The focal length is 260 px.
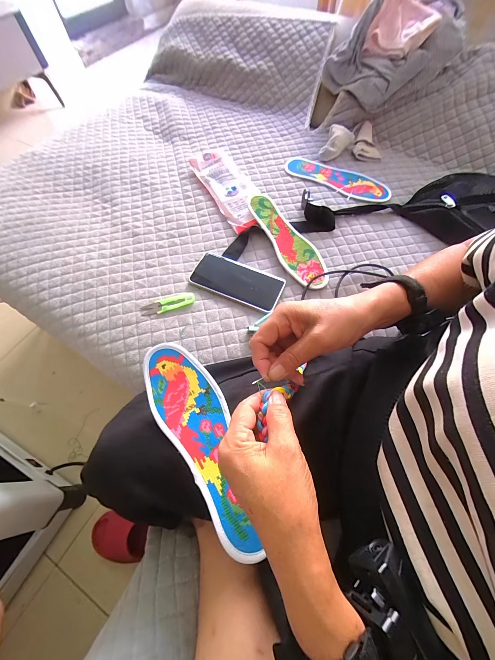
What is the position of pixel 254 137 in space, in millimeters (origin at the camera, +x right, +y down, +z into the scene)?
(20, -504, 680)

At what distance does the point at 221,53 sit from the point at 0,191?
71.8 centimetres

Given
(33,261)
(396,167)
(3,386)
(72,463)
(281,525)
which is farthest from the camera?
(3,386)

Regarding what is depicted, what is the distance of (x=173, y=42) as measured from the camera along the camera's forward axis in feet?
2.61

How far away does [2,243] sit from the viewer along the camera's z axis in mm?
536

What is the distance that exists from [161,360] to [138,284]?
208mm

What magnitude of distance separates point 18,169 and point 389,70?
0.92 meters

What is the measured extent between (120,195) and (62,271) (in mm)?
224

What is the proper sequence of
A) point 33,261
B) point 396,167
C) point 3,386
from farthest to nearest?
point 3,386 > point 396,167 > point 33,261

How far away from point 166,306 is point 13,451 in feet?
2.14

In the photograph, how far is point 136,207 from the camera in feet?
1.87

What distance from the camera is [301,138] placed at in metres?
0.68

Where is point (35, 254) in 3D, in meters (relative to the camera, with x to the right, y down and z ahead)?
(-0.419, -0.150, 0.516)

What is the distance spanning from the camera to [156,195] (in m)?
0.58

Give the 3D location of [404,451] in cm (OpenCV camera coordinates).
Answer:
(13.0, 10.1, 21.2)

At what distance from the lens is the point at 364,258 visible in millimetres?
499

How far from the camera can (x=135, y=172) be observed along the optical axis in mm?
626

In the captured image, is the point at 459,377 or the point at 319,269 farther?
the point at 319,269

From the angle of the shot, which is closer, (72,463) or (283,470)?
(283,470)

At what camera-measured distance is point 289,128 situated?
691 mm

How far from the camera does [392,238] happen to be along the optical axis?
0.53 meters

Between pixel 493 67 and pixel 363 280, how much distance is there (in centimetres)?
63.4

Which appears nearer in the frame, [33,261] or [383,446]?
[383,446]
